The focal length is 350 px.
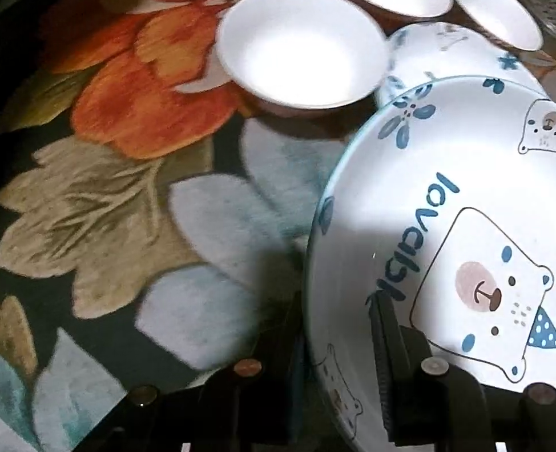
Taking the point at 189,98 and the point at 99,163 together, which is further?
the point at 189,98

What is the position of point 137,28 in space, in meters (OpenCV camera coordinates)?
(-0.126, -0.160, 0.245)

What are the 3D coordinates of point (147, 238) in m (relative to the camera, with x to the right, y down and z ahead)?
(-0.079, 0.008, 0.201)

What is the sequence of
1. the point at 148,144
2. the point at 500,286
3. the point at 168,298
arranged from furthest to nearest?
1. the point at 148,144
2. the point at 168,298
3. the point at 500,286

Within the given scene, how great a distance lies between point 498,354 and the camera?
128 millimetres

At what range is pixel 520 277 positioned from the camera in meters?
0.136

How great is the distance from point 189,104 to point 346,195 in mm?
159

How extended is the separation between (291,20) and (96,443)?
256 mm

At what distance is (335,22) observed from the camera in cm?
21.9

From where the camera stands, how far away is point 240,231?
20.9cm

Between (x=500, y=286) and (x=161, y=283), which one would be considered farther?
(x=161, y=283)

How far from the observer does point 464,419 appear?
53 millimetres

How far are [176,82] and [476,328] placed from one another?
242 mm

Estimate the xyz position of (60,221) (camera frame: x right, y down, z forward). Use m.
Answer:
(-0.142, -0.001, 0.196)

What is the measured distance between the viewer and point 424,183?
137 millimetres

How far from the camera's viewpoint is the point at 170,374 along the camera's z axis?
18.0 cm

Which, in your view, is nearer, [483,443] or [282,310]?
[483,443]

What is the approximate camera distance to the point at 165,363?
18.2cm

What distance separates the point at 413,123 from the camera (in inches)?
5.00

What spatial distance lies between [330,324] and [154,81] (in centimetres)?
21.2

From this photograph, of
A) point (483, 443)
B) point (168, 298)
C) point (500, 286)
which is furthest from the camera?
point (168, 298)

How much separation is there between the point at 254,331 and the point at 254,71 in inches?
6.42
